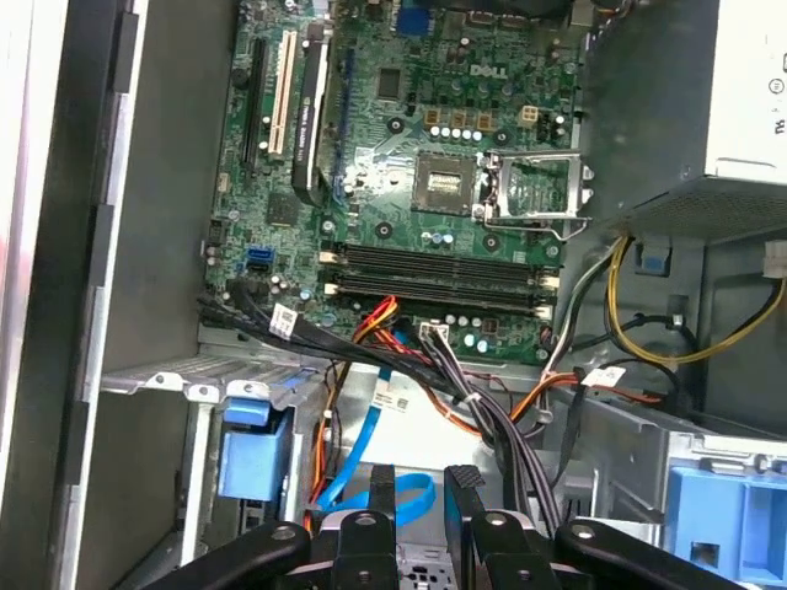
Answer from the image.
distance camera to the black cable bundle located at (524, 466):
257 mm
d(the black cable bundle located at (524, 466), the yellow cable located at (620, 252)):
159 mm
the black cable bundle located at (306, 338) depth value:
265 mm
